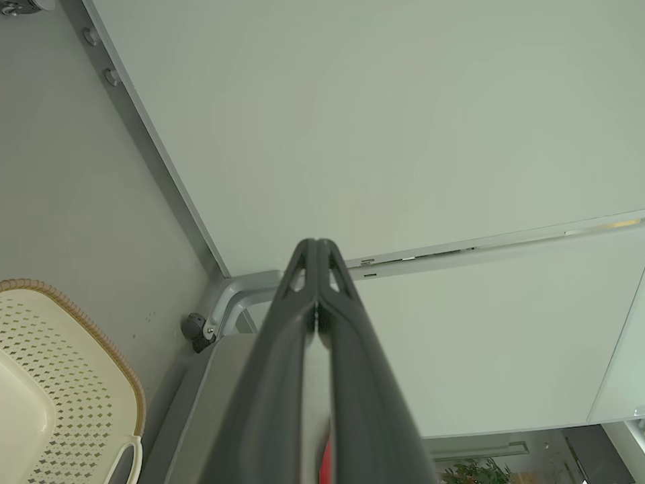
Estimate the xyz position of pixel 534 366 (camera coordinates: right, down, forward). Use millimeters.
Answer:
(733, 428, 1164)

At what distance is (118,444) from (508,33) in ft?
3.040

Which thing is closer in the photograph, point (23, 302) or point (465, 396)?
point (23, 302)

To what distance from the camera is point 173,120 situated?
0.712 m

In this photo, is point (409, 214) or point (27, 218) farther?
point (409, 214)

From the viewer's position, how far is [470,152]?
734mm

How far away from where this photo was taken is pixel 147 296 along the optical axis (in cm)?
72.6

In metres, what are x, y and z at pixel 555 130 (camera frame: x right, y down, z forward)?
(0.490, -0.236, 0.693)

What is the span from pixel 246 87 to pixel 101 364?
562 mm

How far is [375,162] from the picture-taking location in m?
0.755

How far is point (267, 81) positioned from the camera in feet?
2.157

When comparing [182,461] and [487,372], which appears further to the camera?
[487,372]

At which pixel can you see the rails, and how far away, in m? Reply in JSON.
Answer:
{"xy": [515, 242], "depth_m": 0.878}

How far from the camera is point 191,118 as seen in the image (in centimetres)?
70.7

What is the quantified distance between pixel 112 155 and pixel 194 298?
1.391 ft

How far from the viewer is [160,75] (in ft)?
2.154

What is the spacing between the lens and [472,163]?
74.9 cm

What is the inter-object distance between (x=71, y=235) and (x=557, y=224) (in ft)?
3.525
